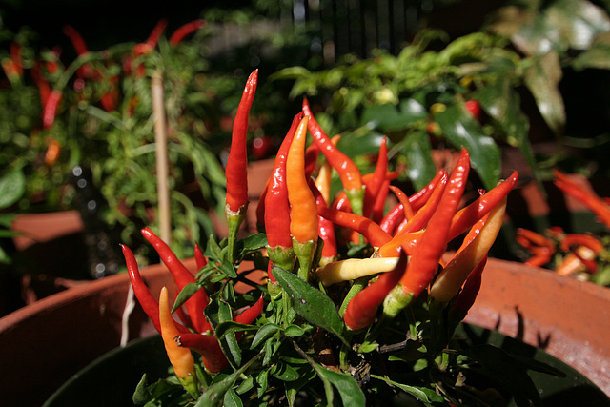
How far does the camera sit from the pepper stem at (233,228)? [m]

Around 0.218 m

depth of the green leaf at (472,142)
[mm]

Around 319 mm

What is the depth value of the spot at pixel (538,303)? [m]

Around 0.285 m

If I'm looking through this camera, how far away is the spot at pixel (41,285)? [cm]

Around 38.9 cm

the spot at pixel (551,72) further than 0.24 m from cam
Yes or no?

Yes

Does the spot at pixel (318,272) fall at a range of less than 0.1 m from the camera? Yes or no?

No

